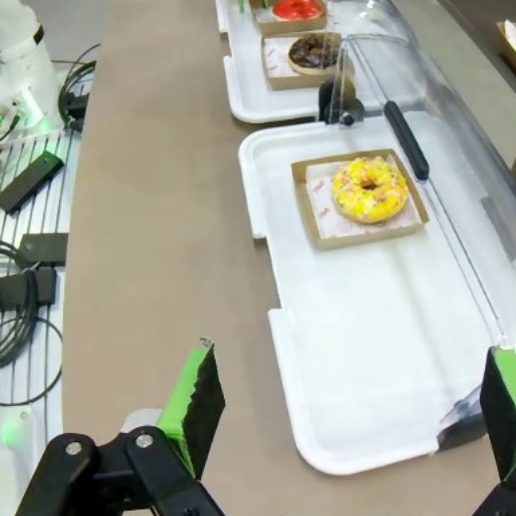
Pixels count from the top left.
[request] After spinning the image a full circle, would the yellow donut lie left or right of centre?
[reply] right
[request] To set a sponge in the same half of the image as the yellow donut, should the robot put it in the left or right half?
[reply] right
